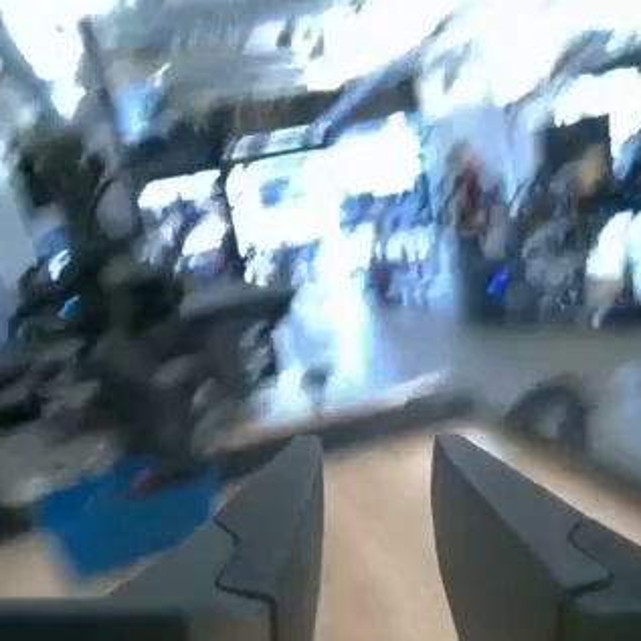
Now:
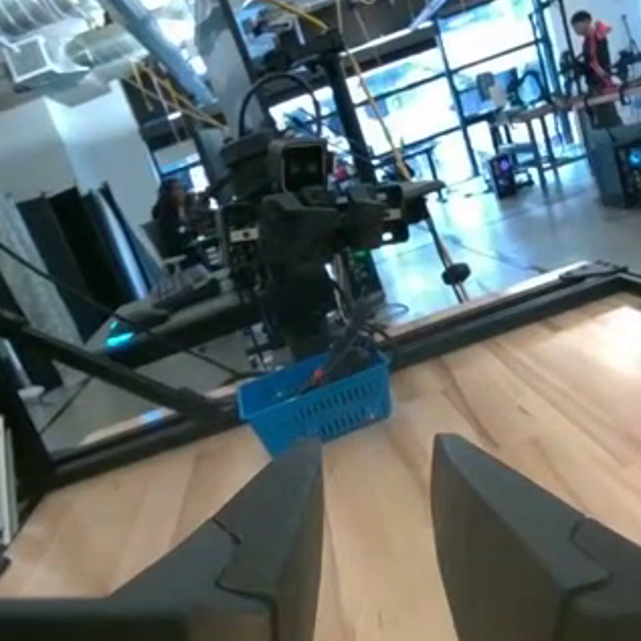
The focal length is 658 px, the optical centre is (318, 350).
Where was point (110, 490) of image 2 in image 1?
out of view
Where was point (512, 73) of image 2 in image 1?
[394, 191]
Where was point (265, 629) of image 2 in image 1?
on the gripper
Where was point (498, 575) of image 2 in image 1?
on the gripper
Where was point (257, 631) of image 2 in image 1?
on the gripper
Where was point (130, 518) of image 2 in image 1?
out of view
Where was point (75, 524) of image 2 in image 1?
out of view
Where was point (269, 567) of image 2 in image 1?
on the gripper
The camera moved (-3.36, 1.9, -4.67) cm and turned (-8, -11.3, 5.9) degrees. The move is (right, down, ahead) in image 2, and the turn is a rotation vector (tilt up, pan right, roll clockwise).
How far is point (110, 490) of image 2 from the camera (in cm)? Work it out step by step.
Match in image 1: out of view, so can't triangulate
Depth ≈ 72.3 cm
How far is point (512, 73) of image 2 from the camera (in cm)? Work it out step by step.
Match in image 1: (394, 191)
Lens distortion: small
Without the rotation = (394, 191) rotated by (8, 11.3, -5.9) degrees = (514, 66)
Parallax in y = 66 - 73 = -7 px, too small to triangulate
Depth ≈ 494.5 cm
